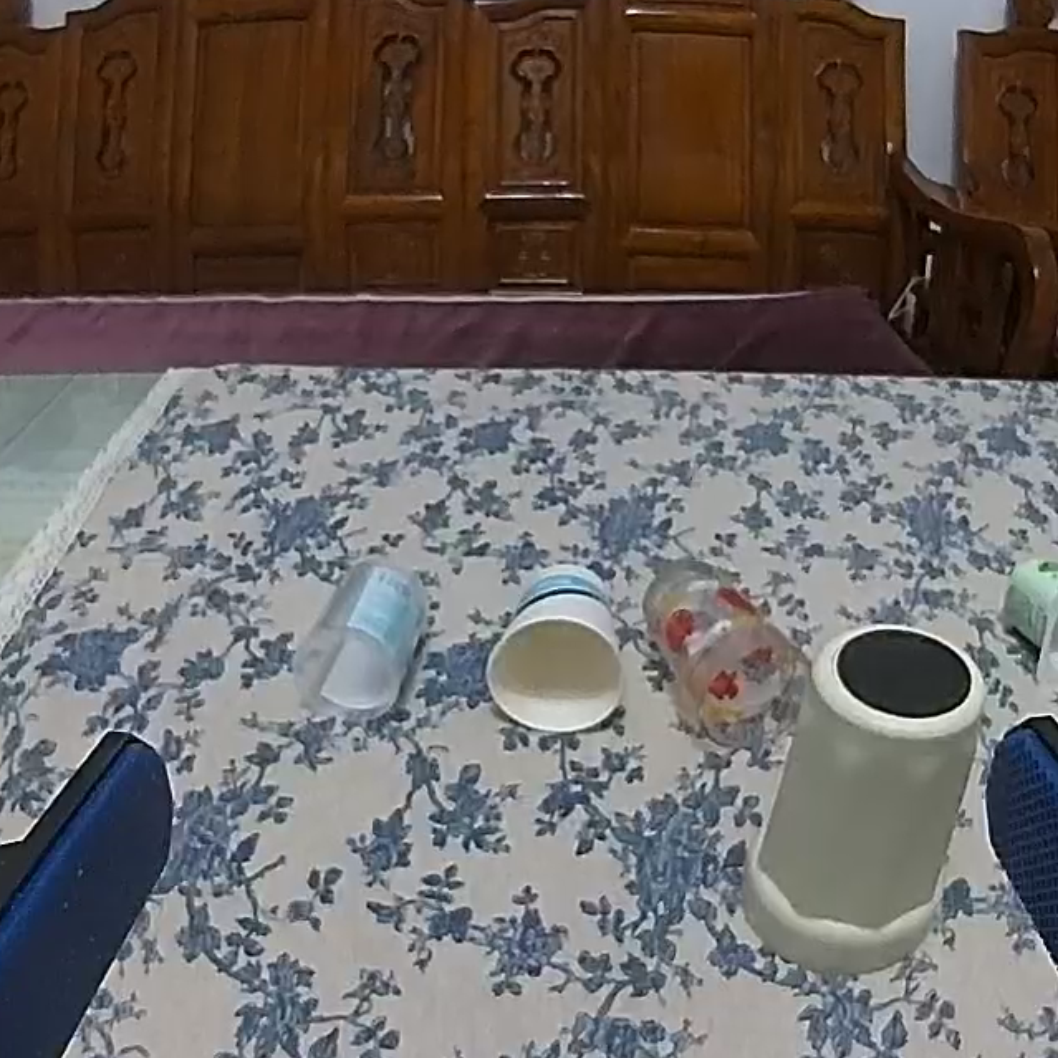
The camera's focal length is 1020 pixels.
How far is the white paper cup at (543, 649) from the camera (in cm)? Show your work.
Actual span ≈ 6.5 cm
Opposite edges: (492, 649), (620, 649)
Span in the image = 620 - 492 = 128 px
Distance from the camera = focal length × actual span / span in the image = 1020 × 6.5 / 128 = 51.8 cm
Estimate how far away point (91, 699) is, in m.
0.524
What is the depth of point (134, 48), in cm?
150.3
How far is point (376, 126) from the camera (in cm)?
154.6
